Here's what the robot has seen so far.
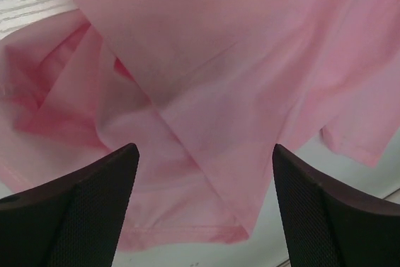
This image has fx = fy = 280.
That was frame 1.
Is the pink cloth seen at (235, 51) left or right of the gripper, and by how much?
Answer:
Right 21 mm.
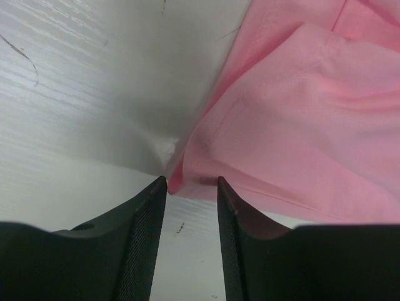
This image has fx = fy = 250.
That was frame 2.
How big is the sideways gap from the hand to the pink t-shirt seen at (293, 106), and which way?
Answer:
Right 59 mm.
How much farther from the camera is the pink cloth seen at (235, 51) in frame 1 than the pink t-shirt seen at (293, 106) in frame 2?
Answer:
68 mm.
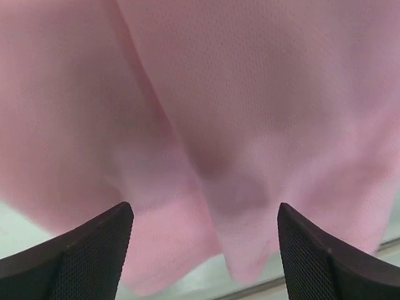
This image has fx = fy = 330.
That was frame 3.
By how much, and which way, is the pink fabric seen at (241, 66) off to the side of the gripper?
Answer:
Right 15 mm.
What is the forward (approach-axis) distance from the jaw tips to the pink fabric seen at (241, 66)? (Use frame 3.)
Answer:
26 mm.
